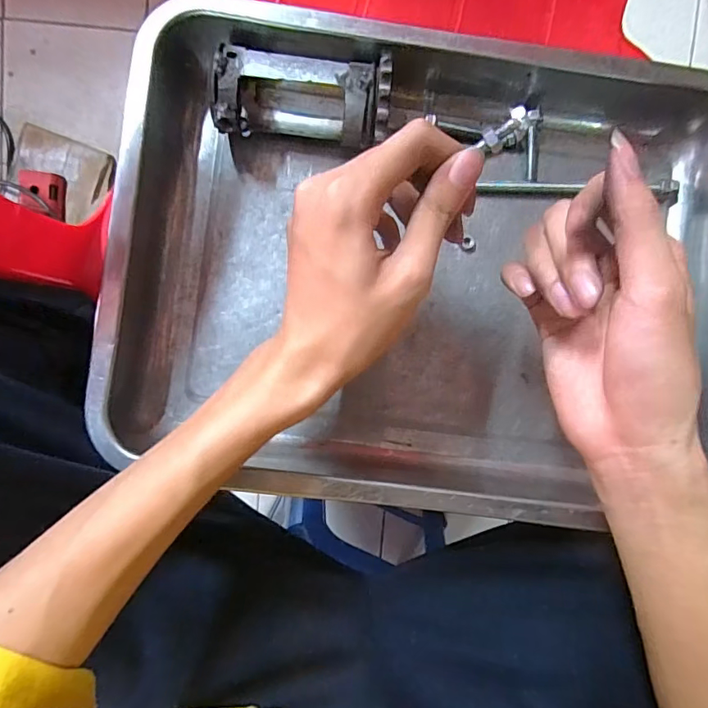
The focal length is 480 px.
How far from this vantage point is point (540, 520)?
289 mm

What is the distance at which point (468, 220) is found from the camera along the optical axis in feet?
1.10

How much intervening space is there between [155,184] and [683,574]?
13.94 inches

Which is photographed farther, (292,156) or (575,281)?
(292,156)

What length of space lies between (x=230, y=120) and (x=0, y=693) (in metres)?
0.31

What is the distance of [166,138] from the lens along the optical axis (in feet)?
0.99

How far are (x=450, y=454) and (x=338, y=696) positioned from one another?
189mm

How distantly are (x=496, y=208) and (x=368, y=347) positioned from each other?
0.591 ft

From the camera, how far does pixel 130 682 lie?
1.011ft

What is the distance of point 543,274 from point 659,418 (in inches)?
3.15

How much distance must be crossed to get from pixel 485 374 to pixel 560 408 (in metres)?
0.09

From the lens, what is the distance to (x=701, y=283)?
316 millimetres

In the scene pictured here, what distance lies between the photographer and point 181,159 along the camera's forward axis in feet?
1.03

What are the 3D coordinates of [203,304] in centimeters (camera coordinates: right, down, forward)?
(-10.3, -3.4, 32.7)

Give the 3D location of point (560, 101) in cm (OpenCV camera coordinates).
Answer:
(14.8, -18.2, 34.4)

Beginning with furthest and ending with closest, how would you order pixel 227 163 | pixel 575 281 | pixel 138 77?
1. pixel 227 163
2. pixel 138 77
3. pixel 575 281

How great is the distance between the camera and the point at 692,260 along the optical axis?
32.3 centimetres

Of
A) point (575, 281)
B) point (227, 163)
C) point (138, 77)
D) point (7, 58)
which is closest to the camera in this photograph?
point (575, 281)

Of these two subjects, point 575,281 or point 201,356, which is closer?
point 575,281

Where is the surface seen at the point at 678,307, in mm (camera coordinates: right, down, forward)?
(128, -18, 189)

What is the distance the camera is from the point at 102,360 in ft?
0.92

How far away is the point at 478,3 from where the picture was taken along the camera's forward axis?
1.151 feet

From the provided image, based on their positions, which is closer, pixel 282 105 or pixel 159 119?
pixel 159 119
